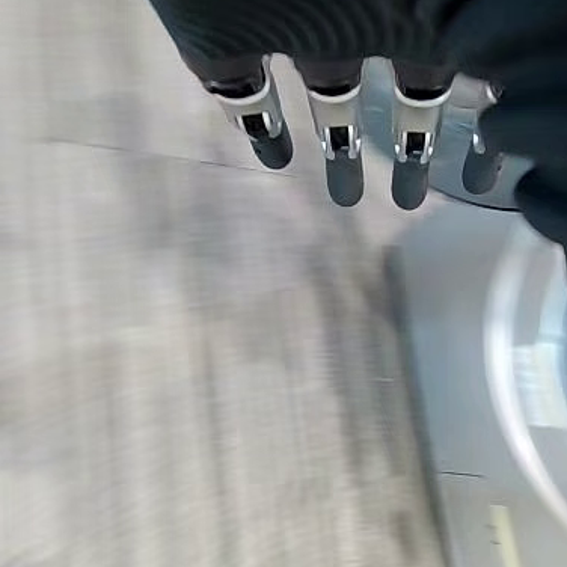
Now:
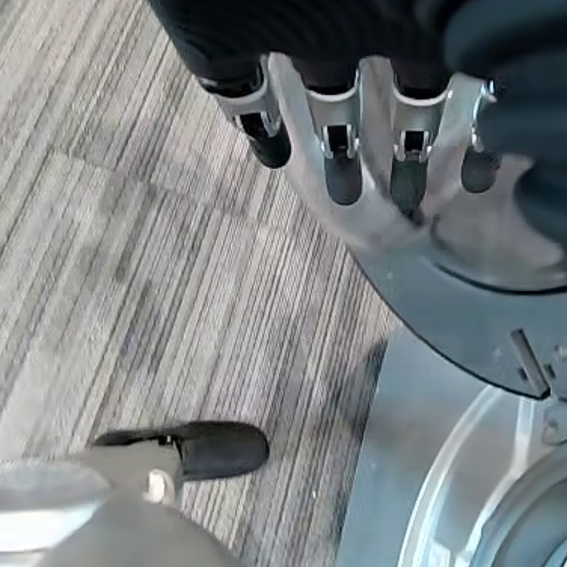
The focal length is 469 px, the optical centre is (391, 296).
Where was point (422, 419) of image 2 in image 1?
[469, 287]
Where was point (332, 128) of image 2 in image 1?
on the gripper
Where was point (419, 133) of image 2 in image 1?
on the gripper
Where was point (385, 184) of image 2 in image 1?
on the gripper
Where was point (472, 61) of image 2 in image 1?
on the gripper
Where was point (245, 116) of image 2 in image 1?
on the gripper
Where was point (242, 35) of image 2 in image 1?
on the gripper
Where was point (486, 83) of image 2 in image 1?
on the gripper
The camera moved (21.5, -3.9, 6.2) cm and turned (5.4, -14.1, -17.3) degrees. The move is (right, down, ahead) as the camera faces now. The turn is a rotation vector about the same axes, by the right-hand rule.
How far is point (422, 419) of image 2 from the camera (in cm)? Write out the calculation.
In image 1: (469, 287)
Lens distortion: small
Without the rotation = (469, 287) rotated by (-5.4, 14.1, 17.3) degrees = (586, 376)
Shift in x = 586 - 422 = 164 px
Pixels from centre = 586 - 391 = 195 px
Depth = (focal length * move right - pixels from centre * move ahead) / shift = (469 * 21.5 - 195 * 6.2) / 164 = (10083.5 - 1209) / 164 = 8874.5 / 164 = 54.1 cm
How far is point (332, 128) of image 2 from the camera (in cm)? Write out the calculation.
In image 1: it moves with the camera, so can't triangulate
Depth by eye ≈ 14.8 cm
